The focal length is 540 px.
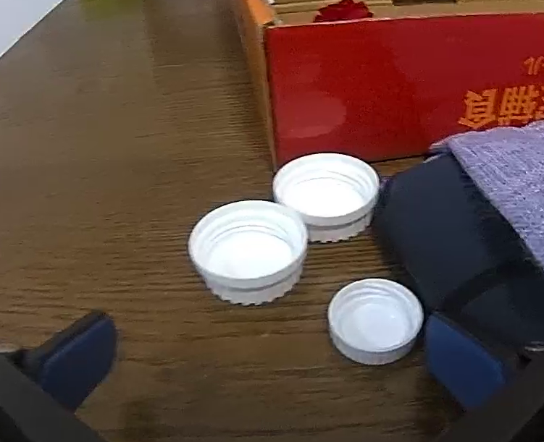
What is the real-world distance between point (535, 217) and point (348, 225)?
0.252ft

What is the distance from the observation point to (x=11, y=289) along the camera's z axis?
20.3 cm

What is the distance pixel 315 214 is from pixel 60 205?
124mm

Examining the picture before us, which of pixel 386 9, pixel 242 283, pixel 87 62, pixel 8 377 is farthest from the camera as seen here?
pixel 386 9

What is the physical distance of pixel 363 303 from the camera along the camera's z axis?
0.571 ft

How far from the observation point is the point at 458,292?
0.155m

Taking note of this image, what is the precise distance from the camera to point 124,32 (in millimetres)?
422

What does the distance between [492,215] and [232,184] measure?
0.119 metres

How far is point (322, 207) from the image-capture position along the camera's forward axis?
0.662 feet

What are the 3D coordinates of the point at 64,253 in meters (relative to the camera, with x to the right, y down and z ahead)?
(-0.088, 0.015, 0.217)

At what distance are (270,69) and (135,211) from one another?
86mm

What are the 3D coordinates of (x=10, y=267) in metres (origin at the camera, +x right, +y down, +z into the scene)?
(-0.112, 0.021, 0.212)

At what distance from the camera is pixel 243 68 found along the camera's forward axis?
34.1 centimetres

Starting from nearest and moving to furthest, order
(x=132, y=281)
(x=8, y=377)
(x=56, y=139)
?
(x=8, y=377), (x=132, y=281), (x=56, y=139)

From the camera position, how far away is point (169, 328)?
0.604 ft

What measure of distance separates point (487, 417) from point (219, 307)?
0.126m

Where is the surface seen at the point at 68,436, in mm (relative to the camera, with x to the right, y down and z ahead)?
(-29, 31, 69)

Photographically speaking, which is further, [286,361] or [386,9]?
[386,9]

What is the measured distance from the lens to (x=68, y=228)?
9.01 inches

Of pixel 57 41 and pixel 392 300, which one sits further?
pixel 57 41

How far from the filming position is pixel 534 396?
0.255ft

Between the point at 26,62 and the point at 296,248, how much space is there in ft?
1.065

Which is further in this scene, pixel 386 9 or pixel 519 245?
pixel 386 9
